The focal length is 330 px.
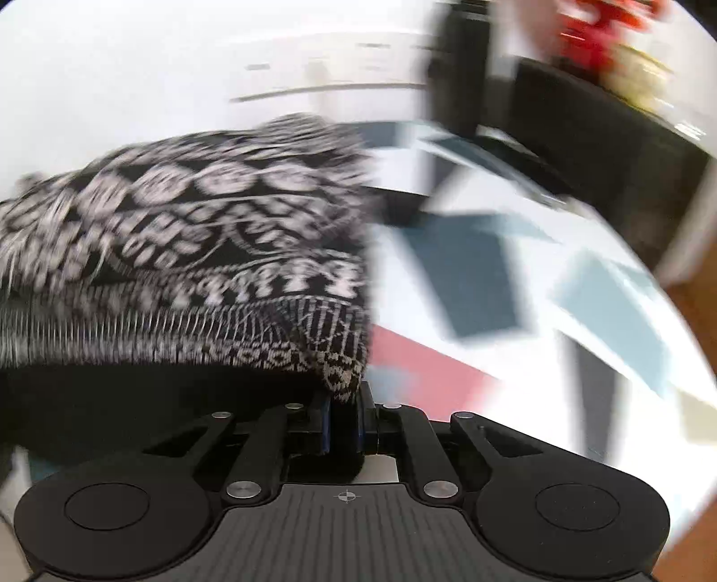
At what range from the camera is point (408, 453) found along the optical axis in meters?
0.070

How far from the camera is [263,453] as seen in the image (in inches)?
2.66

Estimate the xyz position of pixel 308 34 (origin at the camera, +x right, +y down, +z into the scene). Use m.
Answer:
(-0.058, -0.385, 0.342)

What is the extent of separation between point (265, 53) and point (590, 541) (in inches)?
20.91

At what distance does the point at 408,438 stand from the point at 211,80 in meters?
0.502

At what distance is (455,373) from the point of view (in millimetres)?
183

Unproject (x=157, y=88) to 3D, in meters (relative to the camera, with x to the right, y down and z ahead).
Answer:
(-0.275, -0.322, 0.341)

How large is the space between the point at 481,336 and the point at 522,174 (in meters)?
0.251

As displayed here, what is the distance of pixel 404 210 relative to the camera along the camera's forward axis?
11.43 inches

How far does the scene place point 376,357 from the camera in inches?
7.52

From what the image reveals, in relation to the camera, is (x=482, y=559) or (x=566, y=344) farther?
(x=566, y=344)

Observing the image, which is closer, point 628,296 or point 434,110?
point 628,296

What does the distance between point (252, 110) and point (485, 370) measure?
18.00 inches

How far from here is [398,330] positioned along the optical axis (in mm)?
205

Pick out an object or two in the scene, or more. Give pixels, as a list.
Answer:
- patterned knit garment (187, 233)

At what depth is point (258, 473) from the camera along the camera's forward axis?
2.38 inches

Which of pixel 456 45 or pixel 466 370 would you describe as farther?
pixel 456 45

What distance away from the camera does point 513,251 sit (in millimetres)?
254
